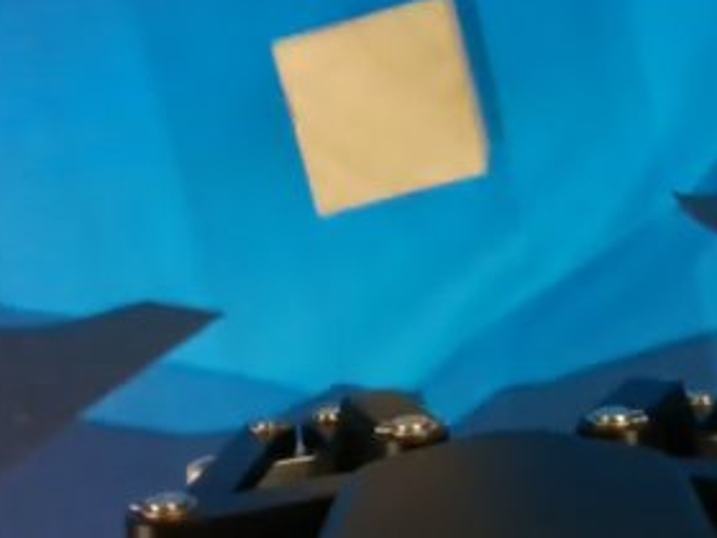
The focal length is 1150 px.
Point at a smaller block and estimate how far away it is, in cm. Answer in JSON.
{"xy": [375, 73], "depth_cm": 37.7}
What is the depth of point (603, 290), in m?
0.446
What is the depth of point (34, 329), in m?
0.445
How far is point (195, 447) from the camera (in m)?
0.451
